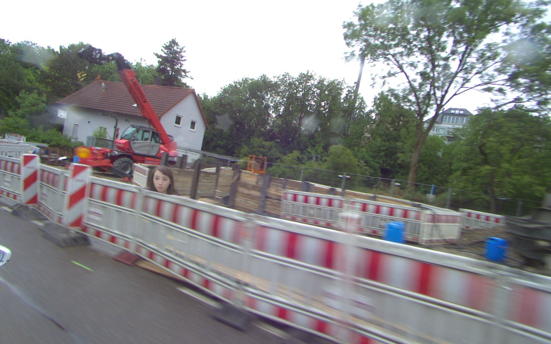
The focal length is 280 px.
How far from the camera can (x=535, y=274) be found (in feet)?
23.3

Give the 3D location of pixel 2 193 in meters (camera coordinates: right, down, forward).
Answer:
(-6.96, 0.34, 7.19)

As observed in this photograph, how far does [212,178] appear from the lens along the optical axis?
1894cm

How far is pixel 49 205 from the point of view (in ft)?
18.7

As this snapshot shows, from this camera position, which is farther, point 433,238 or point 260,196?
point 260,196

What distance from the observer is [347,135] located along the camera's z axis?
4955 cm

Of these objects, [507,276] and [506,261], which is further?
[506,261]

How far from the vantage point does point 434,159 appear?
41.6 meters

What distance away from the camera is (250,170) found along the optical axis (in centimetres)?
2403

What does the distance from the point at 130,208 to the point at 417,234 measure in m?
7.93

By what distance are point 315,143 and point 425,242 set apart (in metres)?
42.5

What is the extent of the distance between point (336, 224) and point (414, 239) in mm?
2274

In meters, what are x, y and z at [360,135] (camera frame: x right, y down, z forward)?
(14.15, -7.28, 48.08)

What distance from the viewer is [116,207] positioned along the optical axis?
4.55m

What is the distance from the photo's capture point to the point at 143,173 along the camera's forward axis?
1226cm

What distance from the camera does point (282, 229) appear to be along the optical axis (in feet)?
28.7

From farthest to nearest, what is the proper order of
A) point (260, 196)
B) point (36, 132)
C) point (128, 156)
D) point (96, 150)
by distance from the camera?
point (36, 132), point (128, 156), point (96, 150), point (260, 196)

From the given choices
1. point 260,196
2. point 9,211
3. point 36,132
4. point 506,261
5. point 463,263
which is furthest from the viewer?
point 36,132

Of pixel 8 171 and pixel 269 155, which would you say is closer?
pixel 8 171

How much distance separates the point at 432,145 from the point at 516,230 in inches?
1542

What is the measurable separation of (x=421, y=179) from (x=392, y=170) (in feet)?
13.6

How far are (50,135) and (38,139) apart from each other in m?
0.98

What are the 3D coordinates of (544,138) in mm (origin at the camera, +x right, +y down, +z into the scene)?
(15382, -2314, 16268)
